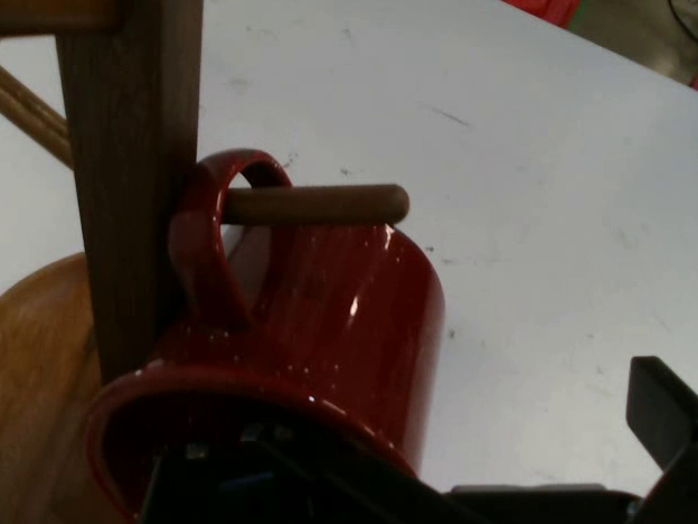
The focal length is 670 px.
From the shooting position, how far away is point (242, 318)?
0.564 feet

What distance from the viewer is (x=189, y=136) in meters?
0.171

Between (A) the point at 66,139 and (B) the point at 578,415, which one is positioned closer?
(A) the point at 66,139

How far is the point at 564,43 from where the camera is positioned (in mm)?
550

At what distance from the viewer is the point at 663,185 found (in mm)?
463

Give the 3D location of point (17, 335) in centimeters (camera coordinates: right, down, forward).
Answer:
(-13.8, 3.1, 28.5)

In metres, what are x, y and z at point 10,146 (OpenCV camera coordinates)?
(-0.181, -0.062, 0.366)

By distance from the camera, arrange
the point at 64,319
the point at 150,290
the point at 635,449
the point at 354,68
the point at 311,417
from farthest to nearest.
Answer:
the point at 354,68, the point at 635,449, the point at 64,319, the point at 150,290, the point at 311,417

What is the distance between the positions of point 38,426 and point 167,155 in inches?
6.10

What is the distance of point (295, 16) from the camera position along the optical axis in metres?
0.497

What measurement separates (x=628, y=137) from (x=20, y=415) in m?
0.424

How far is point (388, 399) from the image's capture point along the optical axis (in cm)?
17.9

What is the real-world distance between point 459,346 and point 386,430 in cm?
18.0

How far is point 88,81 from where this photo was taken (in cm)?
14.7

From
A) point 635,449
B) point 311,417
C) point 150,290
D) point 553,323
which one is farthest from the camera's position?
point 553,323

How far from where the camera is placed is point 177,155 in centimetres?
16.8

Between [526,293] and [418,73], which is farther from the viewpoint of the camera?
[418,73]

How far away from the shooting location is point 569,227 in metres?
0.418

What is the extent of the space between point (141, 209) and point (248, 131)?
249 mm

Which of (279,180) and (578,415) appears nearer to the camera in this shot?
(279,180)

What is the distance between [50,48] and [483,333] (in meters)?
0.312

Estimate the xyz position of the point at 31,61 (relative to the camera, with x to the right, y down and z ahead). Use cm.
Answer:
(-19.0, -12.1, 41.1)

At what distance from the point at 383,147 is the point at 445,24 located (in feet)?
0.535
